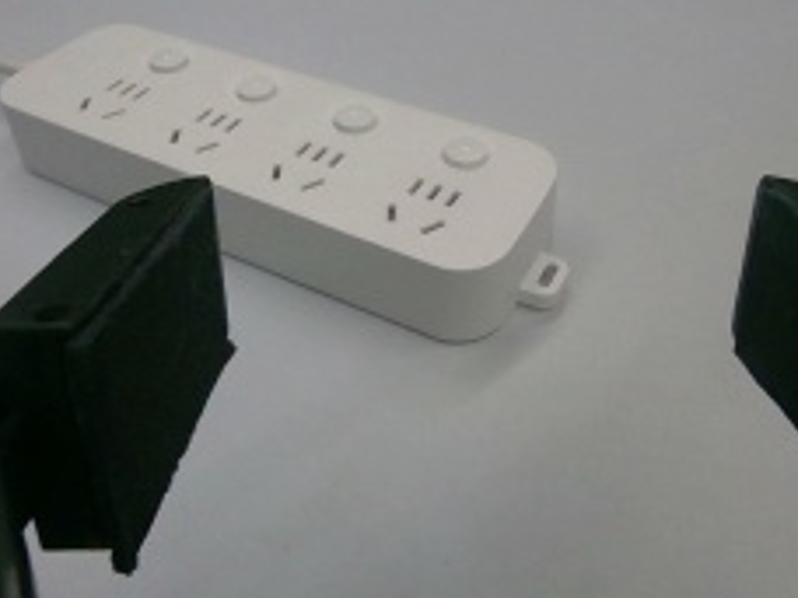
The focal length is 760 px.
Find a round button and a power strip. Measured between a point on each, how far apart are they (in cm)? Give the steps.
Round button: at (463, 152), depth ≈ 25.0 cm
Power strip: at (386, 201), depth ≈ 23.4 cm
Gap in the image plane ≈ 3.0 cm
Depth gap = 25.0 − 23.4 = 1.6 cm
Distance = √(gap in the image plane² + depth gap²) = √(3.0² + 1.6²) = 3.4 cm
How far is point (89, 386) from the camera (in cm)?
7.3
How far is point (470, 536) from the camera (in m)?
0.189
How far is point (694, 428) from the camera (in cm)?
21.2
